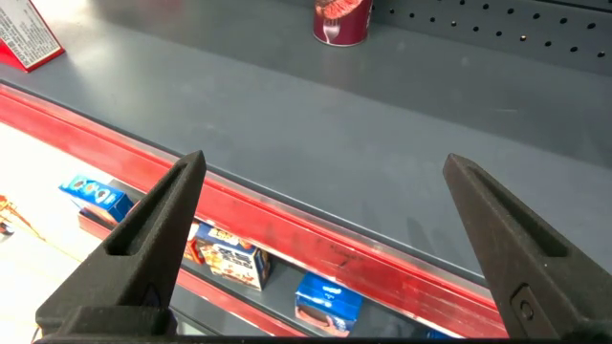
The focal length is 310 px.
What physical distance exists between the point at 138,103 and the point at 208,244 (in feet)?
0.85

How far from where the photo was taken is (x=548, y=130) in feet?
1.04

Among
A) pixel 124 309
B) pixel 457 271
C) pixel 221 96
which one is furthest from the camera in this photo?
pixel 221 96

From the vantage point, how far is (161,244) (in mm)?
84

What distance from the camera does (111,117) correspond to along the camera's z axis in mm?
294

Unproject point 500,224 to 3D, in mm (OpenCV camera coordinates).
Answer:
(56, 15, 88)

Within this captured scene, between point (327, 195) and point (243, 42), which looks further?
point (243, 42)

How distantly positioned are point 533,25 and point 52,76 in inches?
20.96

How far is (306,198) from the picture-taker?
251 mm

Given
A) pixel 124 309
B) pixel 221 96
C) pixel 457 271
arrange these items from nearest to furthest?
1. pixel 124 309
2. pixel 457 271
3. pixel 221 96

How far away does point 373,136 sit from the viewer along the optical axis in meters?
0.30

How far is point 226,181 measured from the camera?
0.859 feet

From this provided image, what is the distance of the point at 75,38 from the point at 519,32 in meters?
0.53

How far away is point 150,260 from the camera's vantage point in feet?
0.25

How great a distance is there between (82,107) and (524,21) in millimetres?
482

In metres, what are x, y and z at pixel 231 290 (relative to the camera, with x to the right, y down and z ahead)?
(-0.132, 0.219, 0.565)

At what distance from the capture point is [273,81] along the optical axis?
1.104 ft

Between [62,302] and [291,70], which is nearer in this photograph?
[62,302]

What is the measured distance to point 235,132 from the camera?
290 millimetres

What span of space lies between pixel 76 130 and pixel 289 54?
0.23 meters

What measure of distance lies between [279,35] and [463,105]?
0.23 m

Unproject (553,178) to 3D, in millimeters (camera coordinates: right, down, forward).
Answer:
(225, 7, 280)

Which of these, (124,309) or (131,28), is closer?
(124,309)
